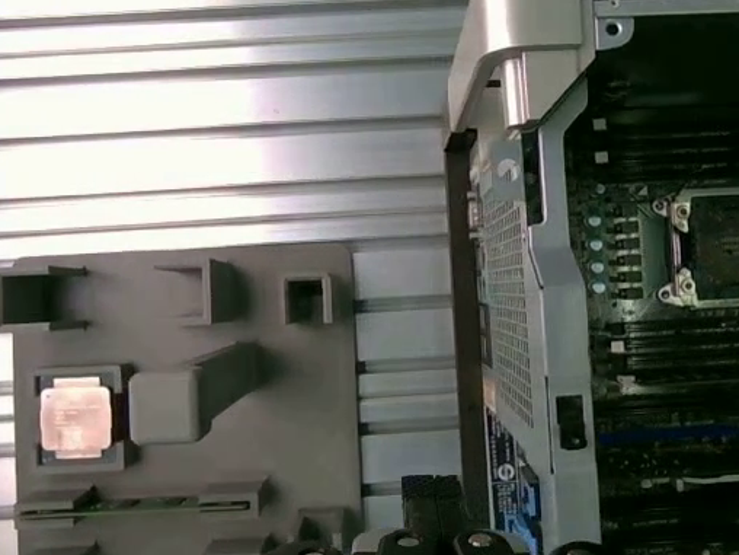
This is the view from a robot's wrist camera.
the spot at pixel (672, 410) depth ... 34.9 cm
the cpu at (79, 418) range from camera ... 36.1 cm
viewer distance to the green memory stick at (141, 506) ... 35.9 cm
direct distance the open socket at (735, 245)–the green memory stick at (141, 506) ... 40.2 cm
